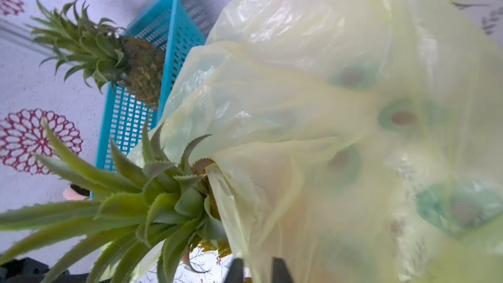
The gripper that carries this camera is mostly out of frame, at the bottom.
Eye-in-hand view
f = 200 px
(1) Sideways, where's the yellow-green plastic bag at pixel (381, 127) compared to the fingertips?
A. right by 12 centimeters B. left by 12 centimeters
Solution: A.
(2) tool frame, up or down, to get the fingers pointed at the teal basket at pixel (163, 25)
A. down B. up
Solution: B.
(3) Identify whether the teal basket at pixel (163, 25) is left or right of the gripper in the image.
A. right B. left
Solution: B.
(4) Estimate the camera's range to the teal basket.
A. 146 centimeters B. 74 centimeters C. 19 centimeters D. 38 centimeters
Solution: D.
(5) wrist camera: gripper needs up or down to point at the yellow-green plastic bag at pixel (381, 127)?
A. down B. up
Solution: B.
